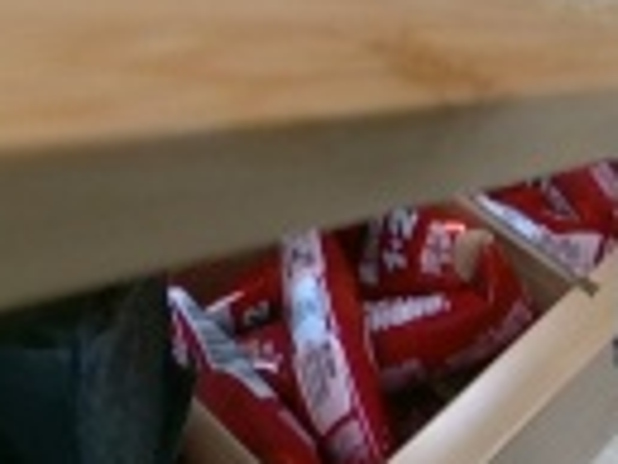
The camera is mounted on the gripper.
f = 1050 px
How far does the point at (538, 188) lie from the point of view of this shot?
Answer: 24.9 centimetres
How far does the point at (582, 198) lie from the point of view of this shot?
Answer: 23.6 centimetres
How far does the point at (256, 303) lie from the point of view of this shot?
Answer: 23.0 centimetres
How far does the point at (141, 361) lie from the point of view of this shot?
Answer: 8.1 centimetres
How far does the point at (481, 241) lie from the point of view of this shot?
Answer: 19.8 centimetres
